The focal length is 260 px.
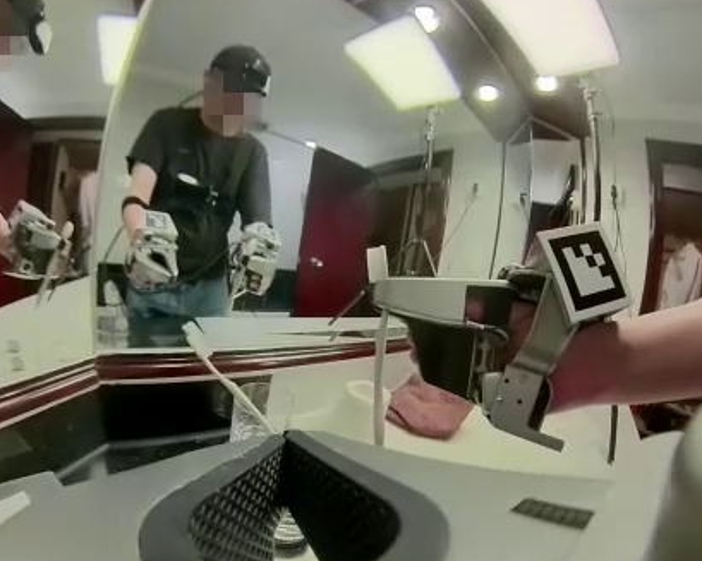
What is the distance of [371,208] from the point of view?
2.30 metres

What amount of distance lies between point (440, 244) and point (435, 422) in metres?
1.54

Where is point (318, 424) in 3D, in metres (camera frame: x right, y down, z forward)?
(-0.044, 0.231, 0.378)

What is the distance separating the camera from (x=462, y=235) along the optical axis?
67.28 inches

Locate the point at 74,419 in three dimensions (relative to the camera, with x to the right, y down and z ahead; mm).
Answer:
(-287, 150, 153)

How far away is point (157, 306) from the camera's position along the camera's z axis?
70.8 centimetres

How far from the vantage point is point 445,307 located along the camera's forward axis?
193 mm

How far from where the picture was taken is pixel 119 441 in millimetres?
206

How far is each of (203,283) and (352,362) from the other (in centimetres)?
63.4

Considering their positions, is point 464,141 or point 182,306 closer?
point 182,306

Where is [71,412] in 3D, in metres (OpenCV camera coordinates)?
(-0.285, 0.140, 0.149)

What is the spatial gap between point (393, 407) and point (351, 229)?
1.82m

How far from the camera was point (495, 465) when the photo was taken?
37.6 cm

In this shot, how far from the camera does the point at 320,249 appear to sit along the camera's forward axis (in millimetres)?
1971

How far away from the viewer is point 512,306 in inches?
7.37

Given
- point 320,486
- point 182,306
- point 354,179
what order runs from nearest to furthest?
1. point 320,486
2. point 182,306
3. point 354,179

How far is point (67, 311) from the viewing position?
0.515 feet

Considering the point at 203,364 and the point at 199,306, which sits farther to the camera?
the point at 199,306

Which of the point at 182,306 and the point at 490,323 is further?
the point at 182,306

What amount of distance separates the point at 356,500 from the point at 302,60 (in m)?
1.77

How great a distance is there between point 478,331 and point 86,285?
14.56 inches

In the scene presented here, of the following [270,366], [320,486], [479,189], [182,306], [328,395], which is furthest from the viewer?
[479,189]

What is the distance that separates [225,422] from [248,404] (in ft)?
0.28
